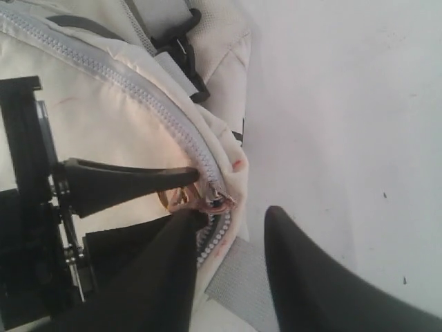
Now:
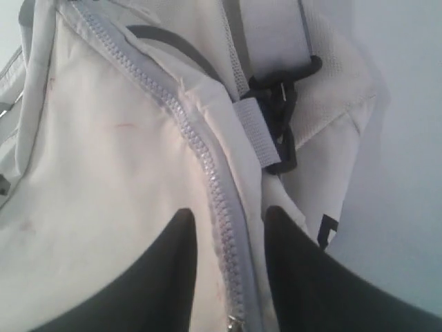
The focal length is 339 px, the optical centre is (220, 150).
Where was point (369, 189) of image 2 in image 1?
[263, 107]
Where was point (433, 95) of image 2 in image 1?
[291, 25]
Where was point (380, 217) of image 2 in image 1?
[275, 125]
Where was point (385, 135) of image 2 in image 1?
[265, 64]
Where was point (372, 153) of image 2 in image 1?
[260, 79]
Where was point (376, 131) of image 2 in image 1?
[259, 62]
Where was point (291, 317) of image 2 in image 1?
on the gripper
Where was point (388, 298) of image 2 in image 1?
on the gripper
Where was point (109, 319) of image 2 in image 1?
on the gripper
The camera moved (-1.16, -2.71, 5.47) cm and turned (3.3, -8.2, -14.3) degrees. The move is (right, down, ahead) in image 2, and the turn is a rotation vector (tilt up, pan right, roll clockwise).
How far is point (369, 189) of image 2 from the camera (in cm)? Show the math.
Same point in image 1: (263, 107)
Lens distortion: small
Corrected for the turn = (263, 107) rotated by (-3.3, 8.2, 14.3) degrees = (320, 144)
Disparity in x = 320 − 369 = -49 px
Pixels from centre = 320 − 220 = 100 px
Depth = (focal length × move right − pixels from centre × move ahead) ÷ disparity = (339 × (-1.16) − 100 × 5.47) ÷ (-49) = (-393.24 − 547) ÷ (-49) = -940.24 ÷ (-49) = 19.2 cm
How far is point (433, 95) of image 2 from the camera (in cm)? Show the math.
Same point in image 1: (291, 25)
Lens distortion: small
Corrected for the turn = (291, 25) rotated by (-3.3, 8.2, 14.3) degrees = (369, 69)
Disparity in x = 369 − 433 = -64 px
Pixels from centre = 369 − 220 = 149 px
Depth = (focal length × move right − pixels from centre × move ahead) ÷ disparity = (339 × (-1.16) − 149 × 5.47) ÷ (-64) = (-393.24 − 815.03) ÷ (-64) = -1208.27 ÷ (-64) = 18.9 cm
